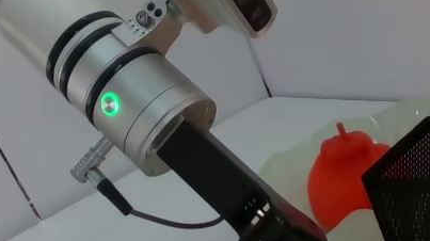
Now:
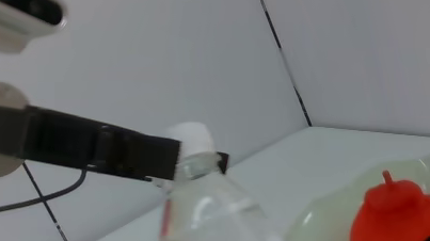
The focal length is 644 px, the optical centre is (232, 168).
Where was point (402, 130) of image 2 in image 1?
[355, 95]
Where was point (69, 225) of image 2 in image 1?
[37, 193]
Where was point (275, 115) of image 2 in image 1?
[236, 86]
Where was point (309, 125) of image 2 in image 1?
[270, 96]
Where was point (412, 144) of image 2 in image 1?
[364, 108]
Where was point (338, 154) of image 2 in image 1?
[296, 119]
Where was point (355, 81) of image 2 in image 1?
[311, 50]
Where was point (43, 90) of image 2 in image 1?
[8, 61]
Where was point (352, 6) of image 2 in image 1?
out of view
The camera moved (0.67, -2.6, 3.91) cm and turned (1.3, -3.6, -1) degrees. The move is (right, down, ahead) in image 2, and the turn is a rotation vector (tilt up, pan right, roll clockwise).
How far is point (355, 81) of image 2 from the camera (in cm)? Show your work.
Match in image 1: (311, 50)
Lens distortion: small
Corrected for the turn = (311, 50) rotated by (-1.3, 3.6, 1) degrees = (354, 66)
Shift in y = 66 - 81 = -15 px
Pixels from centre = 66 - 168 = -102 px
Depth = (focal length × move down - pixels from centre × move ahead) / shift = (644 × (-2.6) - (-102) × 3.91) / (-15) = (-1674.4 - (-398.82)) / (-15) = -1275.58 / (-15) = 85.0 cm
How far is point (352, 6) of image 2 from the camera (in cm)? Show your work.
Match in image 1: out of view, so can't triangulate
Depth by eye ≈ 76.2 cm
